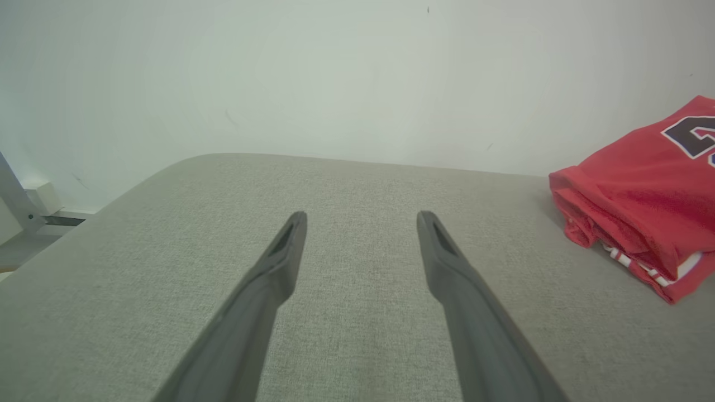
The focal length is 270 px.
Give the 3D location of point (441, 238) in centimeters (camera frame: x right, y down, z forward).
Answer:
(2.8, 0.9, 9.3)

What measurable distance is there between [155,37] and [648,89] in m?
1.035

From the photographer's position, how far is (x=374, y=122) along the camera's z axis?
0.603 metres

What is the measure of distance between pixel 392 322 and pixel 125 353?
0.624ft

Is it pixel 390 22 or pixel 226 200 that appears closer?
pixel 226 200

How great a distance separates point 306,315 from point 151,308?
12.3 centimetres

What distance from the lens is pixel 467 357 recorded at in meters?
0.065

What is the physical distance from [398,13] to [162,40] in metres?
0.477

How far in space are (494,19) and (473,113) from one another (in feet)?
0.573

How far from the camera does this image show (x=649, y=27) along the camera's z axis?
1.578ft

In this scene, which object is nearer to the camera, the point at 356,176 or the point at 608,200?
the point at 608,200

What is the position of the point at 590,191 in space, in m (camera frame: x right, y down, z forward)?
(0.259, -0.024, 0.293)

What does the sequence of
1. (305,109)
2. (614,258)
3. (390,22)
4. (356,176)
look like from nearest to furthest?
(614,258) < (356,176) < (390,22) < (305,109)

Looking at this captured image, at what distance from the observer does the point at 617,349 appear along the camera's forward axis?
195mm

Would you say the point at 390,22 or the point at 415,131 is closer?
the point at 390,22

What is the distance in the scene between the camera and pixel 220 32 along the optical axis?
1.714ft

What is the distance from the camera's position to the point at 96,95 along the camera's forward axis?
0.582 meters

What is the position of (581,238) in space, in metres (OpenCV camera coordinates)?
(0.251, 0.028, 0.295)

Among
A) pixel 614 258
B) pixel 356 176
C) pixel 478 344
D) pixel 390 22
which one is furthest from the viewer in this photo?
pixel 390 22

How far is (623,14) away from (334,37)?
1.821 ft

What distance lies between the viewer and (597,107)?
564 mm

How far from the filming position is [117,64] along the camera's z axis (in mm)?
550

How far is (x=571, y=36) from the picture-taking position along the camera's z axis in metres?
0.502
